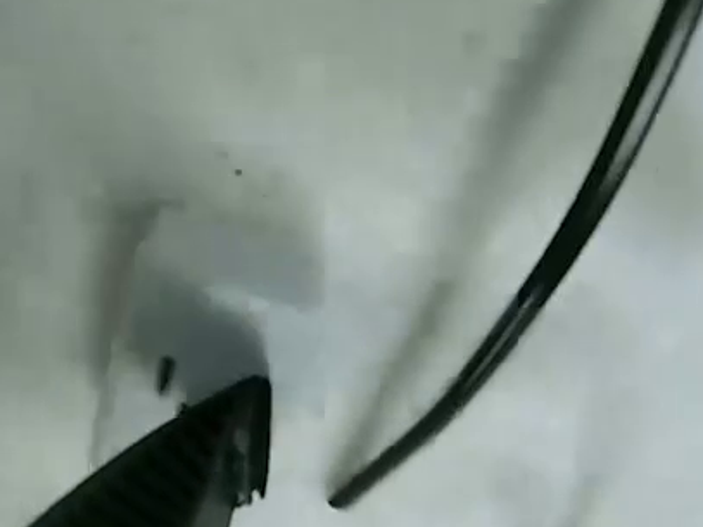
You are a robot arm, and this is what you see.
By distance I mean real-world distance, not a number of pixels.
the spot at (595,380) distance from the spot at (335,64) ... 74 millimeters
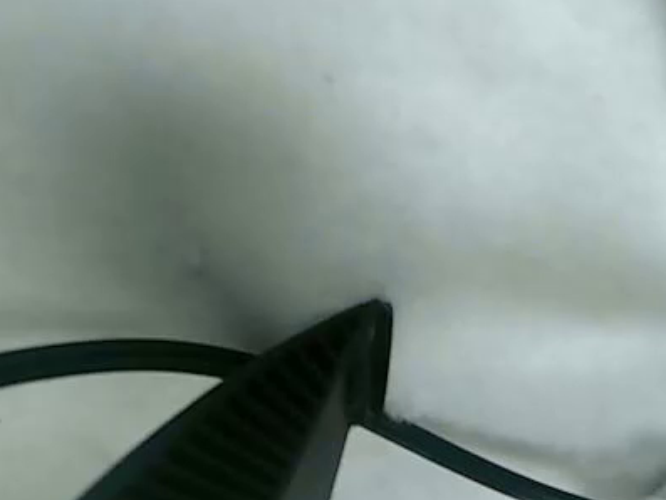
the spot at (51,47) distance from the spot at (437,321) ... 64 millimeters
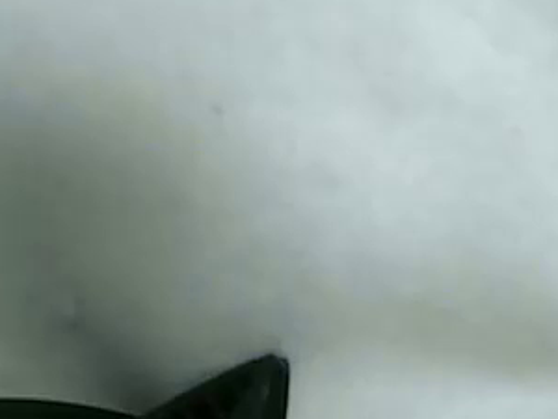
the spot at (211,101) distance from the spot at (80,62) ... 13 millimeters
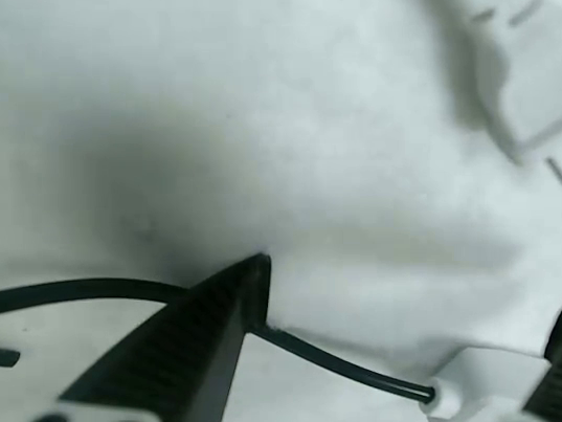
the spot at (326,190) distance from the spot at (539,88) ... 42 millimeters
